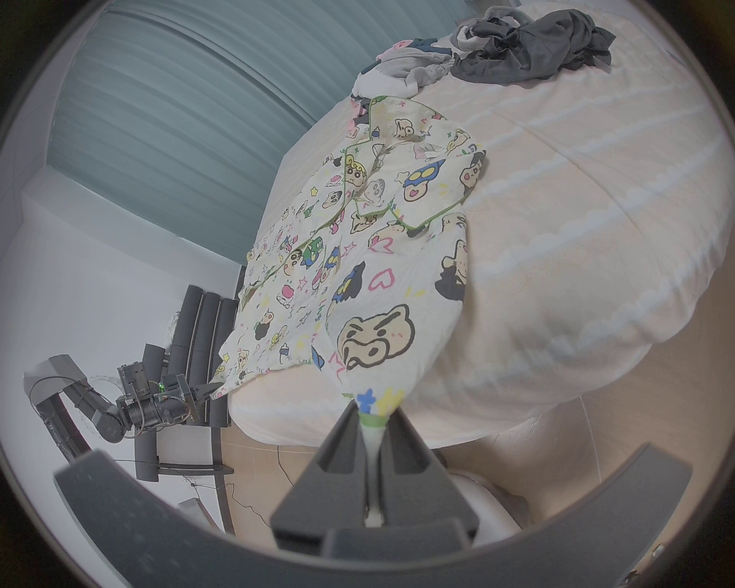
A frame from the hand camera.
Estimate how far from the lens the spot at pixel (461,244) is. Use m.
0.134 metres
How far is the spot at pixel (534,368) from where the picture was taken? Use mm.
108 millimetres
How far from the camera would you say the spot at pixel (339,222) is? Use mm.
284 millimetres
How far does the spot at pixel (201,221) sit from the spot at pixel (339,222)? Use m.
2.015 metres
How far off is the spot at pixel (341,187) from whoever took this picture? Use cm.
33.3 centimetres
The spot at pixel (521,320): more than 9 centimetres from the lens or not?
Yes
